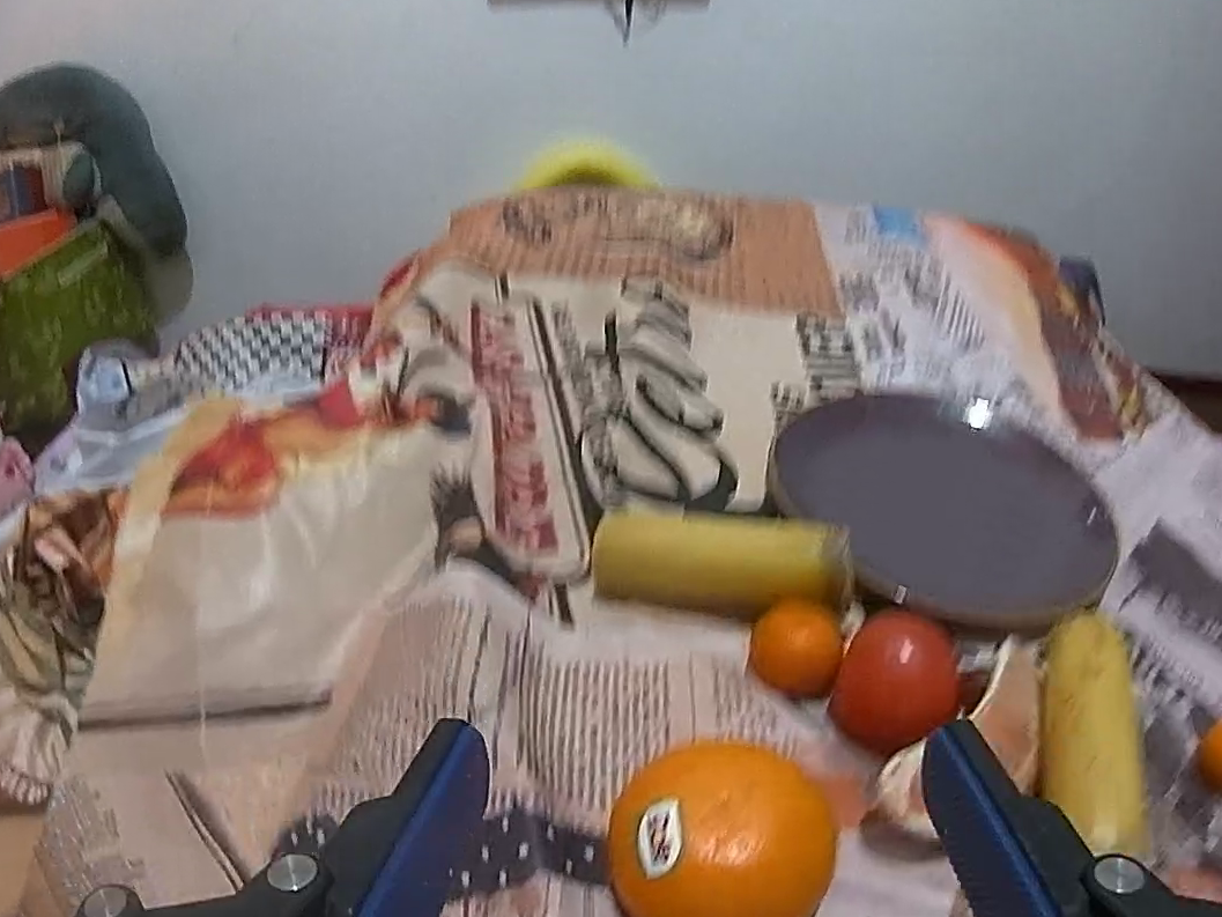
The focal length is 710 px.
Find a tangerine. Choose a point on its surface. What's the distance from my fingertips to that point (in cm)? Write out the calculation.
Where the fingertips would meet: pixel (706, 728), depth ≈ 13.1 cm
Tangerine: pixel (797, 648), depth ≈ 26.7 cm
Ahead = object depth − fingertip depth = 26.7 − 13.1 = 13.6 cm
Right of the fingertips ≈ 3.4 cm
Down from the fingertips ≈ 0.5 cm
Straight-line distance = √(ahead² + right² + down²) = √(13.6² + 3.4² + 0.5²) = 14.0 cm
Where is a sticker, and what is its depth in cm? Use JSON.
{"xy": [660, 837], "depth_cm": 17.8}
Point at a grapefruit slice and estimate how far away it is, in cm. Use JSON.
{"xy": [1006, 710], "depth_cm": 23.7}
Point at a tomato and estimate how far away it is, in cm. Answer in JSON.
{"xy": [897, 688], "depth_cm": 24.0}
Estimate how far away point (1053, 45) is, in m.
1.14
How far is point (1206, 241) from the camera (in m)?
1.50
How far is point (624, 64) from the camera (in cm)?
111.8
